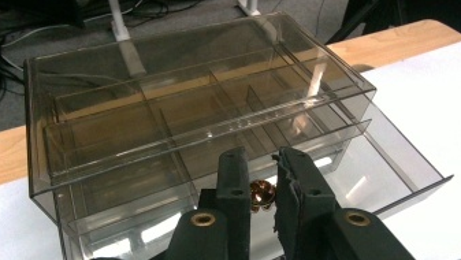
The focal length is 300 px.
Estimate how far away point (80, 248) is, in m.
0.169
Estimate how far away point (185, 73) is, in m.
0.274
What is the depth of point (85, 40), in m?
1.575
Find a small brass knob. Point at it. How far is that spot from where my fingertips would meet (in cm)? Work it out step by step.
Where the fingertips would meet: pixel (260, 180), depth ≈ 11.2 cm
Small brass knob: pixel (259, 192), depth ≈ 11.1 cm
Ahead = object depth - fingertip depth = 11.1 - 11.2 = -0.1 cm
Right of the fingertips ≈ -0.1 cm
Down from the fingertips ≈ 0.5 cm
Total distance = √(ahead² + right² + down²) = √((-0.1)² + (-0.1)² + 0.5²) = 0.5 cm
